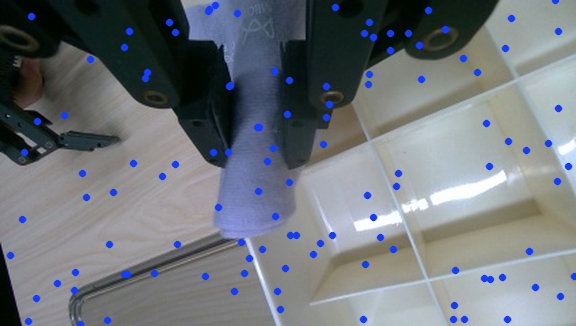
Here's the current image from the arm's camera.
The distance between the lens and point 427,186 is 163 millimetres.
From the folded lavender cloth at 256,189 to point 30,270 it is 407 millimetres.
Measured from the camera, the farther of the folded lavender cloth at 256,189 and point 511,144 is point 511,144.
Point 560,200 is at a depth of 117 millimetres.
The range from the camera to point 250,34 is 95 millimetres.
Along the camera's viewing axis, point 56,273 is 324 millimetres out.
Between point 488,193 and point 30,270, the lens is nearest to point 488,193.
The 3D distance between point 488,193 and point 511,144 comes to 27 millimetres.
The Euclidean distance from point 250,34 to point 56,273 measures 373 millimetres.
